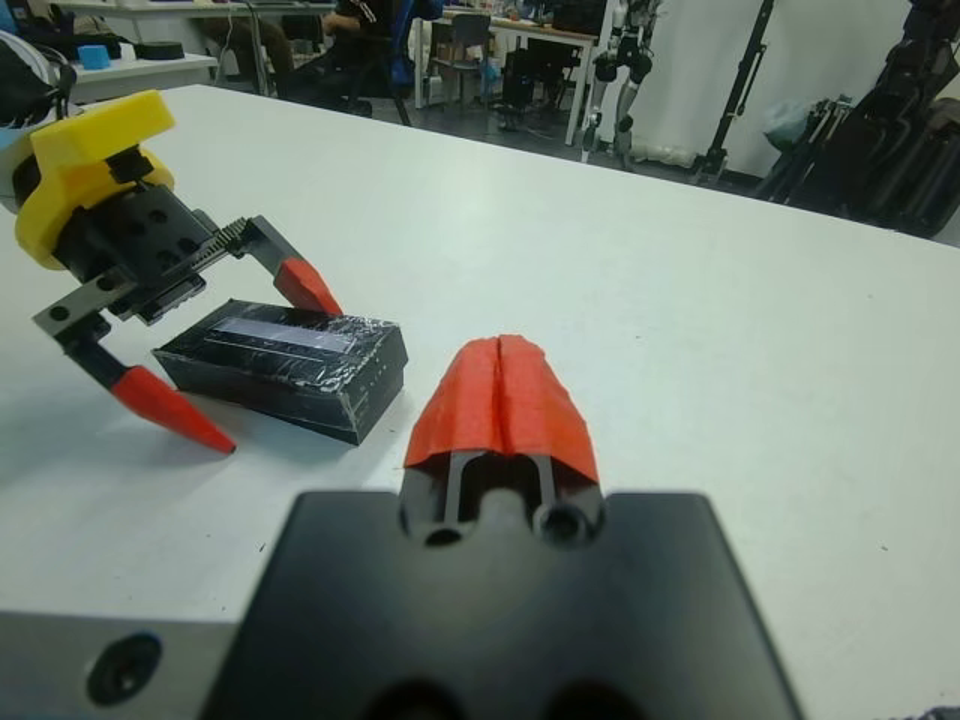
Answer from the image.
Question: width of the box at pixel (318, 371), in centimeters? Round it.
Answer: 6

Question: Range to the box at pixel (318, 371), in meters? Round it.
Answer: 0.20

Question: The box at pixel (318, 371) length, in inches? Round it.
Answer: 4

